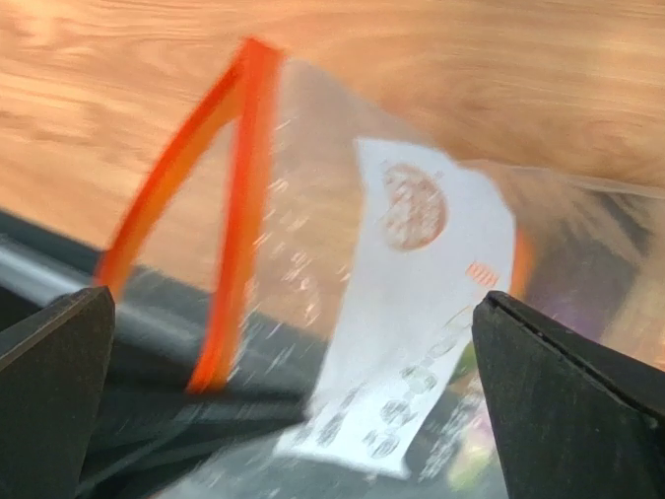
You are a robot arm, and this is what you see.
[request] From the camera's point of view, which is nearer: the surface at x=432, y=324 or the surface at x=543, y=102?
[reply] the surface at x=432, y=324
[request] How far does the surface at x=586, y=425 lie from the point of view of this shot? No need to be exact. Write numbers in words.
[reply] four inches
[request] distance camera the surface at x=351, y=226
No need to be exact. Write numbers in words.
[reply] seven inches
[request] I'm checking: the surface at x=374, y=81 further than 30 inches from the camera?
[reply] no
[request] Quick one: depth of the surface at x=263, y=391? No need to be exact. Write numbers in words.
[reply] seven inches
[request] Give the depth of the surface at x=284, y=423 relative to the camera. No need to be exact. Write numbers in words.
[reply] eight inches
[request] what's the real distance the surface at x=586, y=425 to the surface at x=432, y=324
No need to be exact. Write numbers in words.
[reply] four inches
